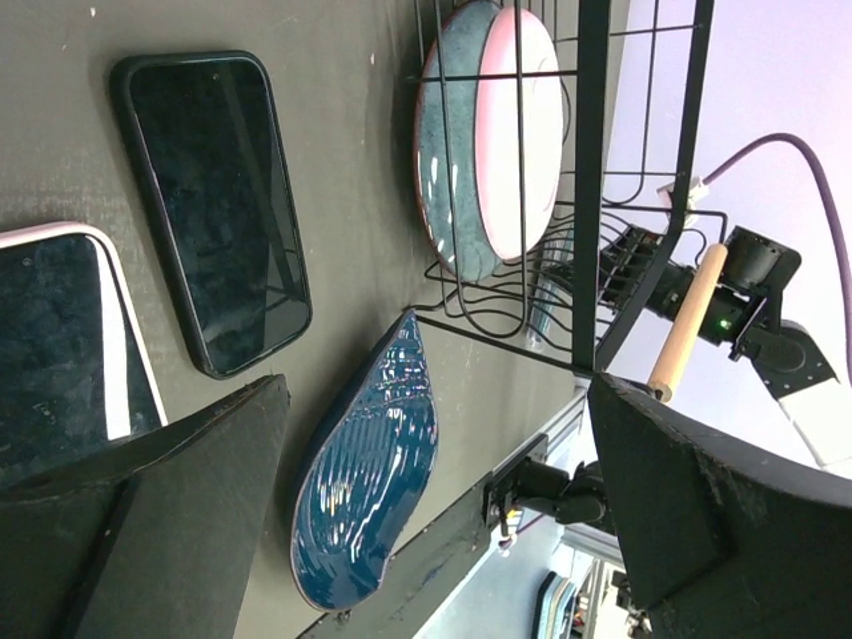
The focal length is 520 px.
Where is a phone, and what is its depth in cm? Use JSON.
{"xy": [193, 113], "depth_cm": 22.4}
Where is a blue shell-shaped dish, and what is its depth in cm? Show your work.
Location: (374, 446)
Opposite edges: (306, 598), (423, 344)
Size in the image = √((423 − 306)² + (598 − 344)²) = 280 px
Actual size ≈ 18.2 cm
Distance from the camera = focal length × actual size / size in the image = 520 × 18.2 / 280 = 33.8 cm
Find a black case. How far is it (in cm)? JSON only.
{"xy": [125, 67], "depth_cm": 19.9}
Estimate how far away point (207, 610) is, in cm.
9.9
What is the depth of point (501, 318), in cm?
57.8
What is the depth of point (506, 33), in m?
0.363
